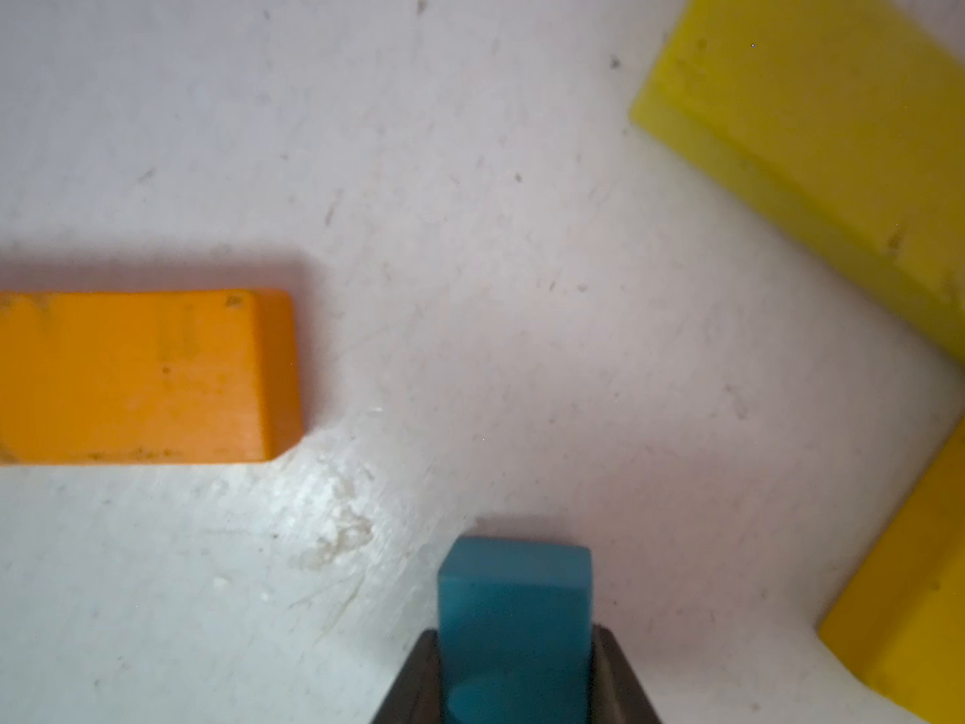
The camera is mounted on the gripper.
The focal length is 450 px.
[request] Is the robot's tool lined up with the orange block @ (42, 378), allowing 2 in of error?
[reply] No
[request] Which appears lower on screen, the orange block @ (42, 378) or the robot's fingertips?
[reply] The robot's fingertips
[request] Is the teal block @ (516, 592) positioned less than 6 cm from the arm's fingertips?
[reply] Yes
